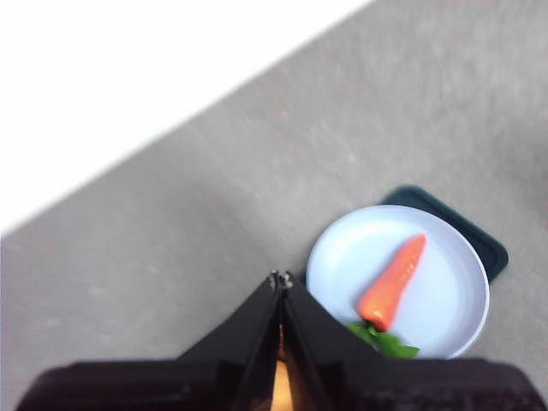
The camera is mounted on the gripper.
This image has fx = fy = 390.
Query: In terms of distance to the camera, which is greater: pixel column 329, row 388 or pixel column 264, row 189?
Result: pixel column 264, row 189
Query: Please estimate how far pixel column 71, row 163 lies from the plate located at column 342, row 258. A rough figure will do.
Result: 44cm
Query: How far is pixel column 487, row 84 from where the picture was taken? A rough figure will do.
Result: 63cm
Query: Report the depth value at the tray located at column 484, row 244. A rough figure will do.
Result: 48cm
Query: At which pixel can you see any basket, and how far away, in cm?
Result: This photo doesn't show any basket.
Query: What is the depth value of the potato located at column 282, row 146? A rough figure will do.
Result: I can't spot any potato.
